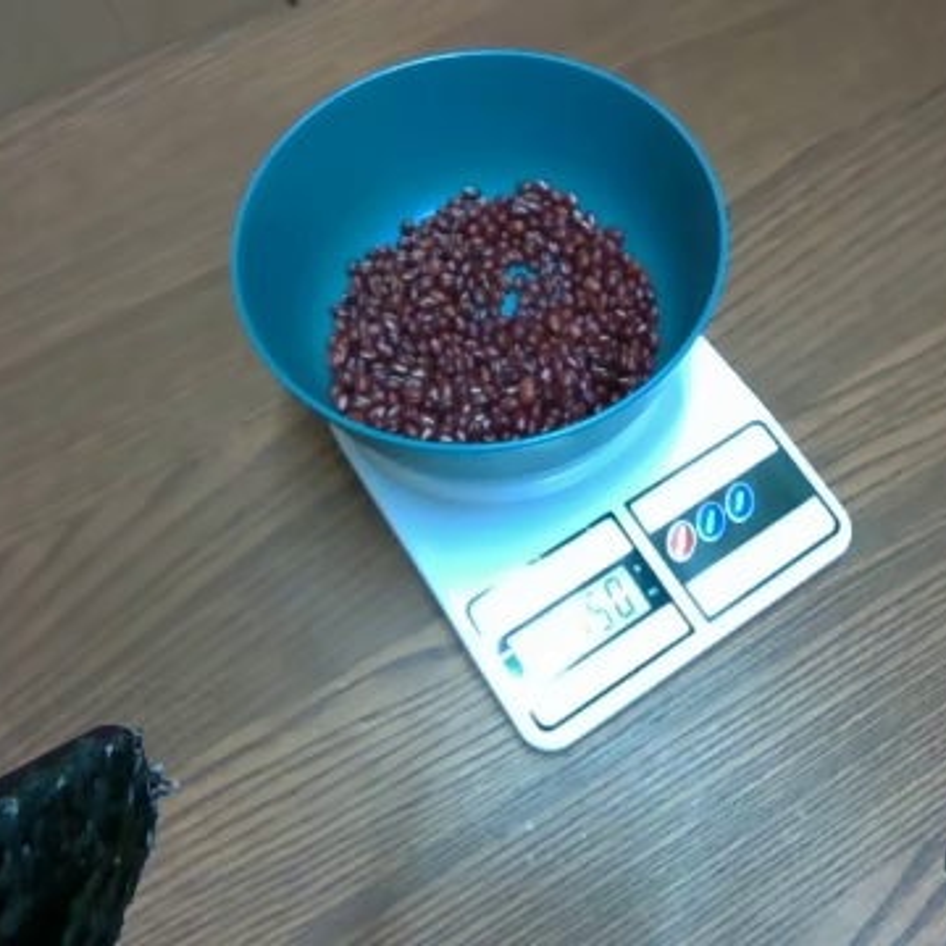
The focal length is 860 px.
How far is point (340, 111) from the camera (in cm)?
31.6
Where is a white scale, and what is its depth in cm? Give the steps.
Pixel: (603, 563)
Endpoints: (436, 598), (756, 395)
Span in the image = sqrt((756 - 436)**2 + (598 - 395)**2) = 379 px
Physical span ~ 15.3 cm
Depth = focal length * physical span / span in the image = 860 * 15.3 / 379 = 34.7 cm
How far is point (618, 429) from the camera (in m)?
0.288
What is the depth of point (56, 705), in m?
0.326
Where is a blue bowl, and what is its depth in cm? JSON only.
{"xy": [492, 119], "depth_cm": 34.1}
